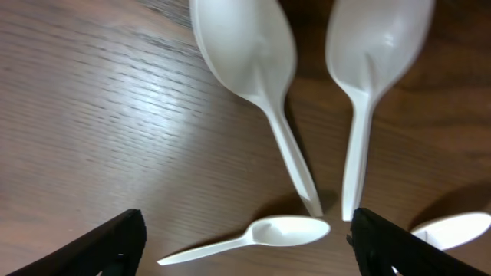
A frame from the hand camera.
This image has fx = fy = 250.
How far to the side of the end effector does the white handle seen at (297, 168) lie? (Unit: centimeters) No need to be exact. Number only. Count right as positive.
3

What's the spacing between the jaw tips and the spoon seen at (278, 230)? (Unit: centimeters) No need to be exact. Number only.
10

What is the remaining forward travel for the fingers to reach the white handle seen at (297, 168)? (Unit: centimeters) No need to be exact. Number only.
6

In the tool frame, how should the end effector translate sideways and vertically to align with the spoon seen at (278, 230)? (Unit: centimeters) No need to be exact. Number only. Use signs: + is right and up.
[3, -7]

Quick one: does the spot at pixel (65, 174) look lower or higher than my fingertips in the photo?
higher

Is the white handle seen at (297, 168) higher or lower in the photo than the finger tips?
higher

